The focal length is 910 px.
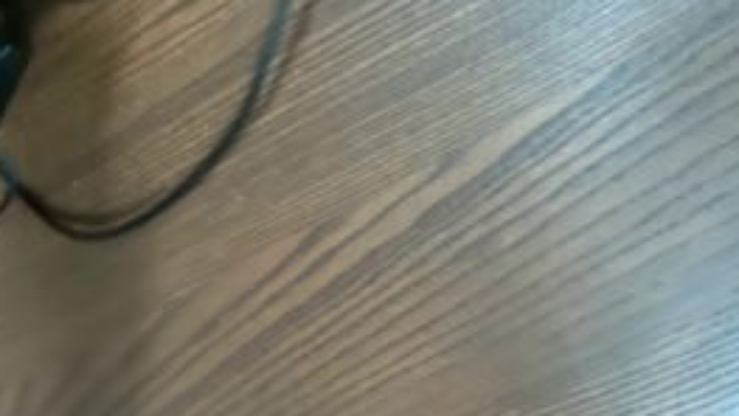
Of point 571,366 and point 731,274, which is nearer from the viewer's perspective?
point 731,274

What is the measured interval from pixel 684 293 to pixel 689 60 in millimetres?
98

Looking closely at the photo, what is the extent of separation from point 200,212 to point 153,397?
117mm

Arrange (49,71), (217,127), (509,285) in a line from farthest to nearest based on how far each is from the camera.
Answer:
(49,71) → (217,127) → (509,285)

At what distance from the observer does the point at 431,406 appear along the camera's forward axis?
0.445m

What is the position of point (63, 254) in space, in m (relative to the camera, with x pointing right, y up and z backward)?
(-0.168, -0.025, -0.504)

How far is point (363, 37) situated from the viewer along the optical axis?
15.93 inches

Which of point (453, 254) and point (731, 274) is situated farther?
point (453, 254)

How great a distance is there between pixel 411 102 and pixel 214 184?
0.113m

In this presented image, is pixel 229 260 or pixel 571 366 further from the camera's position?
pixel 229 260

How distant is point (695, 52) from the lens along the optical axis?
355 millimetres

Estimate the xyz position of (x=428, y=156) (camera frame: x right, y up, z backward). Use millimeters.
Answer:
(27, 24, -409)

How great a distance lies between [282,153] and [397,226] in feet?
0.215

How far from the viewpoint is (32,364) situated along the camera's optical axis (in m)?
0.536

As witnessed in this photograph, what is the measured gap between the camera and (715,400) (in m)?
0.392

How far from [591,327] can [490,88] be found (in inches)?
4.50

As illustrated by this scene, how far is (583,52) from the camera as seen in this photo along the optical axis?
371mm

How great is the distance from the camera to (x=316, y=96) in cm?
42.1

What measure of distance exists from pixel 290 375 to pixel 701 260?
210 millimetres

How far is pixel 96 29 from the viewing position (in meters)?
0.455

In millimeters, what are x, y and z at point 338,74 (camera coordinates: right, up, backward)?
(-14, 61, -414)

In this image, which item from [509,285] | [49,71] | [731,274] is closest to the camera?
[731,274]

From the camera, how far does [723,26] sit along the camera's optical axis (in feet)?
1.145
